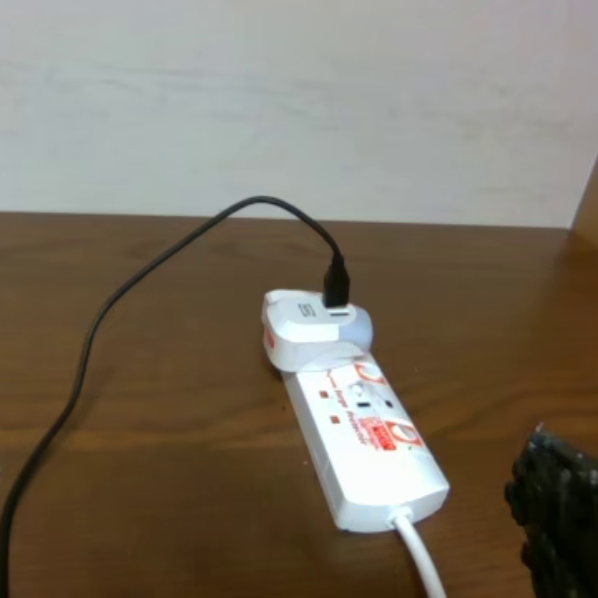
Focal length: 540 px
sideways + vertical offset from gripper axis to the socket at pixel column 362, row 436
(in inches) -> 3 in to the right, 5 in down
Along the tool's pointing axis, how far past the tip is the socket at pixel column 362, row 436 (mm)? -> 173 mm
